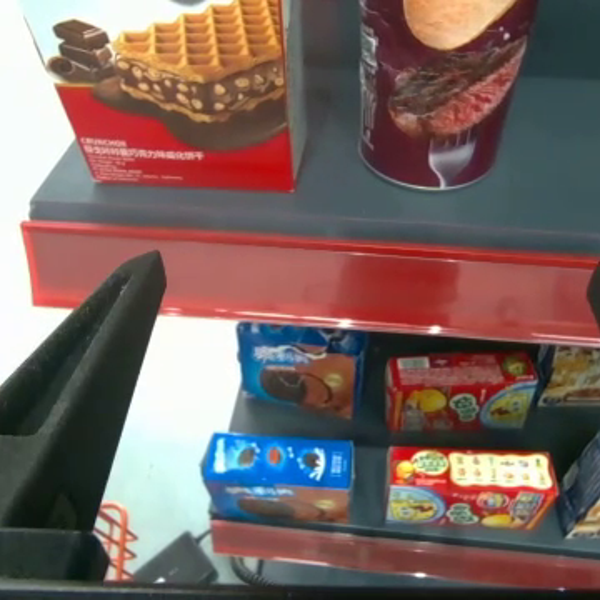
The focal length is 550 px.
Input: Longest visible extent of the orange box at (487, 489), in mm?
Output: around 142 mm
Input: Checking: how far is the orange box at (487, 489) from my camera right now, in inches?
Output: around 18.4 in
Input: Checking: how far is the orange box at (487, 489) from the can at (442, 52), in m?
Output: around 0.378 m
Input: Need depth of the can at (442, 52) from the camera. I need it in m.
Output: around 0.197 m
